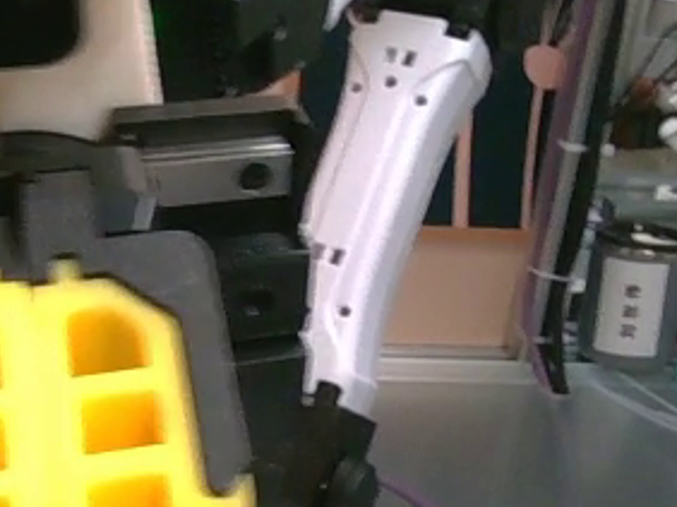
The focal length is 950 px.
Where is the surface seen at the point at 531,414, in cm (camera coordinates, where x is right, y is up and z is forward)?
(14.7, -12.4, 75.0)

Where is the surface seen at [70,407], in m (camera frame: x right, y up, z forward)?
(-0.034, -0.019, 0.116)

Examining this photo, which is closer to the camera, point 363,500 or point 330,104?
point 363,500

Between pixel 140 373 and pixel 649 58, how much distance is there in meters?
0.677

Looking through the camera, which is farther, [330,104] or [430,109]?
[330,104]

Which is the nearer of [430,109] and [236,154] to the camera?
[236,154]

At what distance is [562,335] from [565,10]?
0.847ft

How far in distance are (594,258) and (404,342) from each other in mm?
170

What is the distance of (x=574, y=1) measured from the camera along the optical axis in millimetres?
739

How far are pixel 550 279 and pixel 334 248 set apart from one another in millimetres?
369

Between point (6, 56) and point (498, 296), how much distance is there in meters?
0.722

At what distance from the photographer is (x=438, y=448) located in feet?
2.267

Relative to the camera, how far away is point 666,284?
2.603 ft

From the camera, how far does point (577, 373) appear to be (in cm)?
80.6

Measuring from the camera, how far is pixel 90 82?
0.152 meters

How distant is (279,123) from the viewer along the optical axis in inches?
6.53

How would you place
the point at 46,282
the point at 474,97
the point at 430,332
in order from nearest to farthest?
the point at 46,282, the point at 474,97, the point at 430,332

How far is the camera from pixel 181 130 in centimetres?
16.0

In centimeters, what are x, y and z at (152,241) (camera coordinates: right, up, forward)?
(-2.6, 0.2, 13.2)

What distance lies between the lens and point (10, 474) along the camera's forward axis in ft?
0.358

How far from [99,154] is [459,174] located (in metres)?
0.650

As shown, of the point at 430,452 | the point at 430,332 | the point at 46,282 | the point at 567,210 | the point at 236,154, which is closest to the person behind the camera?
the point at 46,282

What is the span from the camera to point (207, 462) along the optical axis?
0.378 ft
